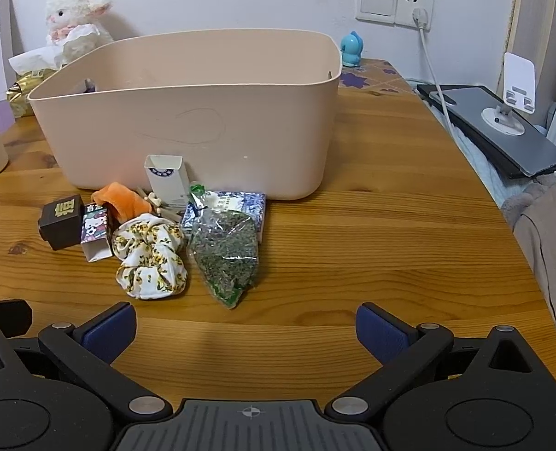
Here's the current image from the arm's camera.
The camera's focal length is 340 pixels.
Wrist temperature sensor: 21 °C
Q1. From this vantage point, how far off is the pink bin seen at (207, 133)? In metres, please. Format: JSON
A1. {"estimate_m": 0.253}

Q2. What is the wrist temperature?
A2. The wrist temperature is 21 °C.

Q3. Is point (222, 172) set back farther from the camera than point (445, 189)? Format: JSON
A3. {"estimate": false}

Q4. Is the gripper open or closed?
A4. Open

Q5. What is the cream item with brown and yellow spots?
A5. A crumpled patterned cloth

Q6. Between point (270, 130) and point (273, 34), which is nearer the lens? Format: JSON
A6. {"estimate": "point (270, 130)"}

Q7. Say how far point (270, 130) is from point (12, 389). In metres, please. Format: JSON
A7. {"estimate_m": 0.233}

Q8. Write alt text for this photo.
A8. An open gripper faces a wooden table with a large pale pink bin and a cluster of small boxes and cloths.

